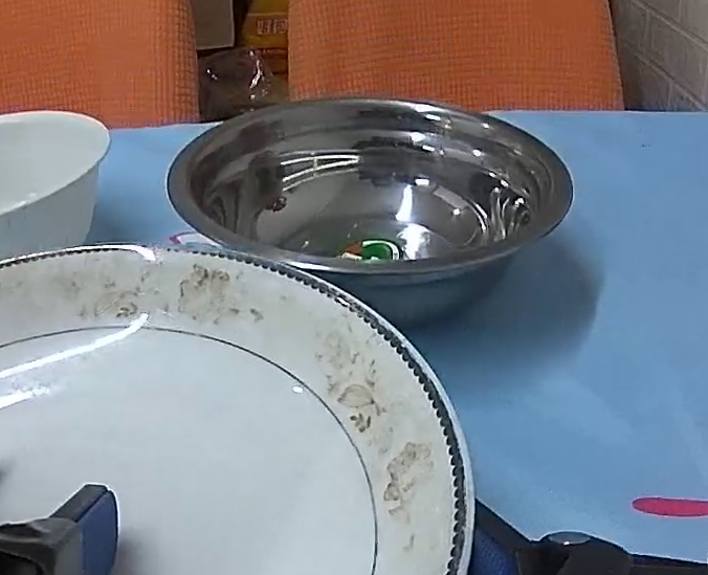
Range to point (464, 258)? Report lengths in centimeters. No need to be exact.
24 cm.
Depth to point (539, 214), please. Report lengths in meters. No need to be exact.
0.26 m.
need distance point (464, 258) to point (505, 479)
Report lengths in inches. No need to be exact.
3 in.
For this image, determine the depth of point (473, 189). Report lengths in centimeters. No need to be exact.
31 cm.
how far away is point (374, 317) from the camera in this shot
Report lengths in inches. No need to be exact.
7 in.
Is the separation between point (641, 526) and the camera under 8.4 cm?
No.
